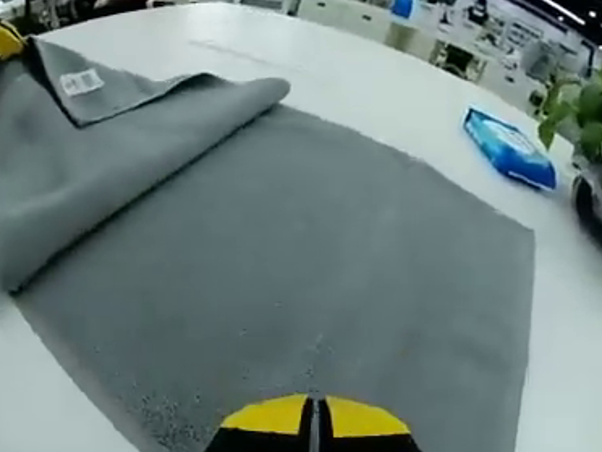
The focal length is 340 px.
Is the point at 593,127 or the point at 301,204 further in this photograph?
the point at 593,127

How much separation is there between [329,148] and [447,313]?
192mm

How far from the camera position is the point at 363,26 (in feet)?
7.369

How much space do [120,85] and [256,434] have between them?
0.372 metres

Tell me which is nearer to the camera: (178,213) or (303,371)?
(303,371)

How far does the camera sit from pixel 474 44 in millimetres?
2471

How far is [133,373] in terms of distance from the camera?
13.3cm

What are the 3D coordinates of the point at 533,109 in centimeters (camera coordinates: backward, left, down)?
(-210.9, -180.1, -92.9)

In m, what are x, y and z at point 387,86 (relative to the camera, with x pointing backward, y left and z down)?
(-0.557, -0.152, -0.248)

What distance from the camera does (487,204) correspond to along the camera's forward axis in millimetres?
321

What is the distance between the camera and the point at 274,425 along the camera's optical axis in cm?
8.3

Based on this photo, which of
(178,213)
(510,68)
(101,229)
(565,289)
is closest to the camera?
(101,229)

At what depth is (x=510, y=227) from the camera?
0.983ft

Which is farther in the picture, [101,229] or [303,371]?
[101,229]

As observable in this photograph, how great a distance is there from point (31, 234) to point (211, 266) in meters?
0.111

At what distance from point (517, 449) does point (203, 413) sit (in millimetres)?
170

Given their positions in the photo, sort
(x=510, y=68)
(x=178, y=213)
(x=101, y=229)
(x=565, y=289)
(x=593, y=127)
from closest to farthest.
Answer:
1. (x=101, y=229)
2. (x=178, y=213)
3. (x=565, y=289)
4. (x=593, y=127)
5. (x=510, y=68)

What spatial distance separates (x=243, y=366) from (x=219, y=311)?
3.3 cm

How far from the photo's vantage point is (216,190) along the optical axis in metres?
0.241

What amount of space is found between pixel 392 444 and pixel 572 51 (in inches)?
252.45

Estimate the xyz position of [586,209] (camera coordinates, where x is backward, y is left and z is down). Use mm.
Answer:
(-359, -403, -27)

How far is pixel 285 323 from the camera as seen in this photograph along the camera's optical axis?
17.3cm

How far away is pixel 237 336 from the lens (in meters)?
0.162
